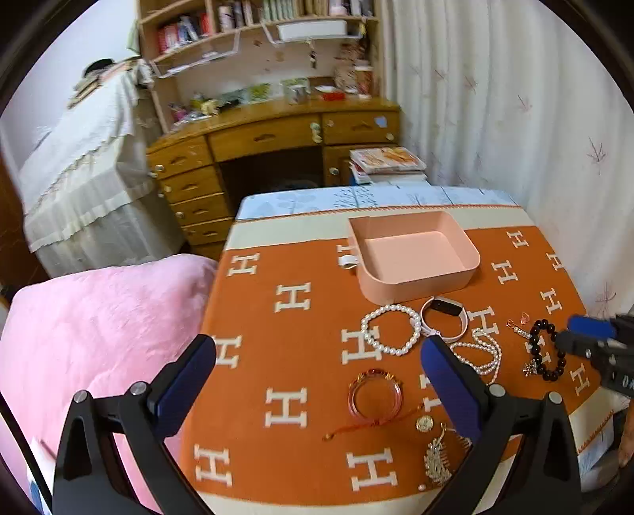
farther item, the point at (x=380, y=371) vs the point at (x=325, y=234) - The point at (x=325, y=234).
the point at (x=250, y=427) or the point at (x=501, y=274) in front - The point at (x=250, y=427).
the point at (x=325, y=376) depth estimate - 25.7 centimetres.
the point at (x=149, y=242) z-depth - 112.6 centimetres.
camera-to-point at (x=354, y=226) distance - 36.8 centimetres.
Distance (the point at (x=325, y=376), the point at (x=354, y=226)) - 22.2 centimetres.
